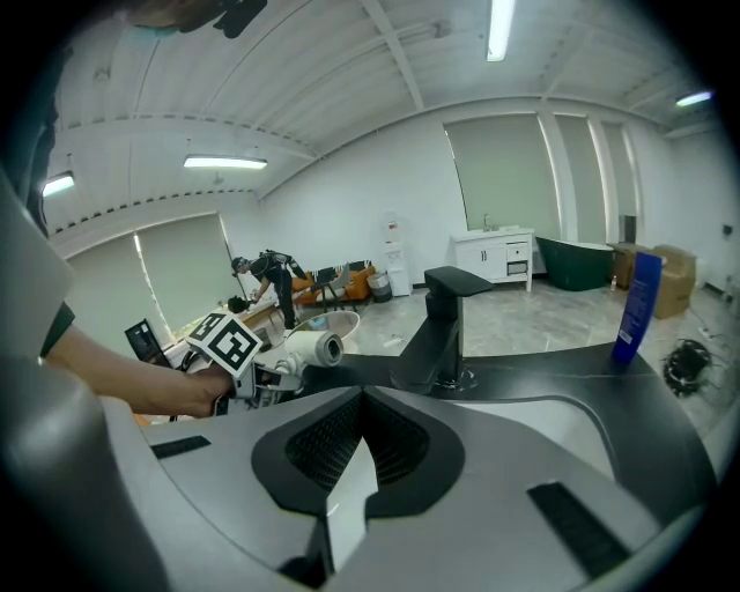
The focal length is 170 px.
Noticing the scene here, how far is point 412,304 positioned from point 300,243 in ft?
8.14

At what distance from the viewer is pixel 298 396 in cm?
30.8

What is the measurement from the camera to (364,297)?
8.514 ft

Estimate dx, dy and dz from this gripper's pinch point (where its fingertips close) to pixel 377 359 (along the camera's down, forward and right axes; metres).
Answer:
(0.073, 0.259, 0.028)

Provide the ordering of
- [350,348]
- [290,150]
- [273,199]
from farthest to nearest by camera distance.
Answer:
[273,199] > [290,150] > [350,348]

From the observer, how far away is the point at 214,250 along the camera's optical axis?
2.59 metres

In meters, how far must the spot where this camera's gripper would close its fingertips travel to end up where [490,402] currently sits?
0.21

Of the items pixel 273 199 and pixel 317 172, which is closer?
pixel 317 172

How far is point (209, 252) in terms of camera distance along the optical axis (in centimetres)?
252.5

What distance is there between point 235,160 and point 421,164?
2.38 meters

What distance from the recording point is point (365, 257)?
288.3cm

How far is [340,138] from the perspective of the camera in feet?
6.71

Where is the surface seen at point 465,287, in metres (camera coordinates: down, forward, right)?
(-0.012, 0.153, 0.093)

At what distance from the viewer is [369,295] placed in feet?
9.06

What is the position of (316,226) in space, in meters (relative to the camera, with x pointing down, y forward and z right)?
(-1.361, 2.986, -0.937)

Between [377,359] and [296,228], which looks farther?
[296,228]

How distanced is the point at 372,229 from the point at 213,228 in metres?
2.99

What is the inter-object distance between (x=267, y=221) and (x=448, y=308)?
428.5 centimetres

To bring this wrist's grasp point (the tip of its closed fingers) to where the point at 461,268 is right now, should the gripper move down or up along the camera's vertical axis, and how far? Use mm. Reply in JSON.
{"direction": "up", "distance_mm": 445}

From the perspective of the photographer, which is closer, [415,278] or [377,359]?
[377,359]

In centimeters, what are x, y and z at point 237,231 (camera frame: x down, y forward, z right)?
(-137.2, 289.0, -258.9)

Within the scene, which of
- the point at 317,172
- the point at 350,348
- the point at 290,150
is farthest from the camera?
the point at 317,172

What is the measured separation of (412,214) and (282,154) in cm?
227.6

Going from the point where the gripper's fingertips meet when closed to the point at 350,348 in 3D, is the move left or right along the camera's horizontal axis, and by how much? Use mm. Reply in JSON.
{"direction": "left", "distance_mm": 104}

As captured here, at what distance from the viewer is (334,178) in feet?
8.28

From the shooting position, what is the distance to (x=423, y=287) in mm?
2703

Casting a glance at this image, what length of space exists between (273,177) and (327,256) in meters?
1.91
